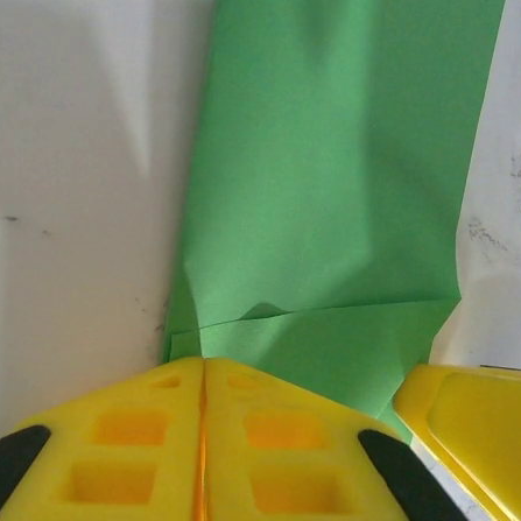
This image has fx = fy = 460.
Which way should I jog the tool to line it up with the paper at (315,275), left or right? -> From what I can see, right.
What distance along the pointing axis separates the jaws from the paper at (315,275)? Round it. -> Close to 2 centimeters.
